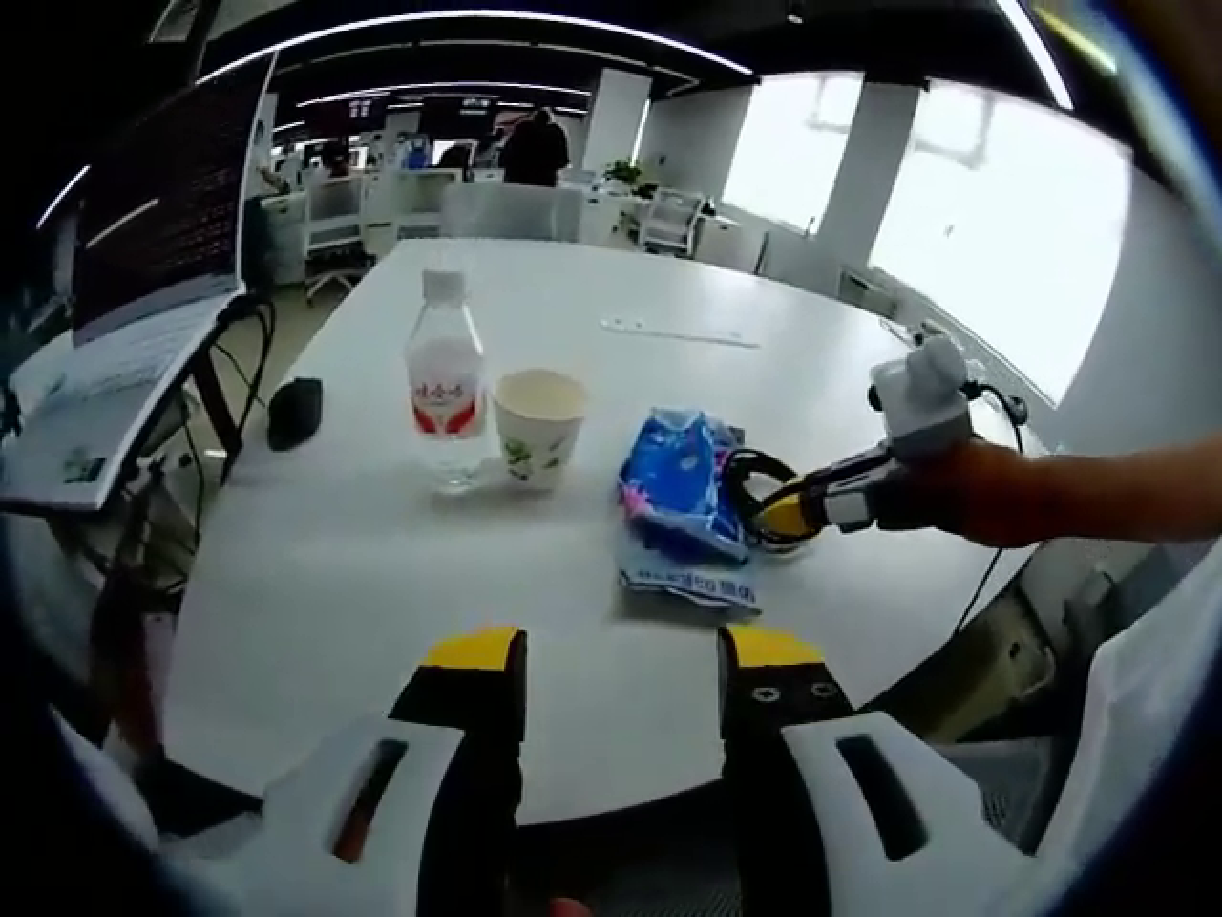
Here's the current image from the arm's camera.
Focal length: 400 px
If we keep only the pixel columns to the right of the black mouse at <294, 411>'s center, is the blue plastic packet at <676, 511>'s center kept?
yes

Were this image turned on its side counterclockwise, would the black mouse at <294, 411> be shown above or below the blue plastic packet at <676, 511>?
below

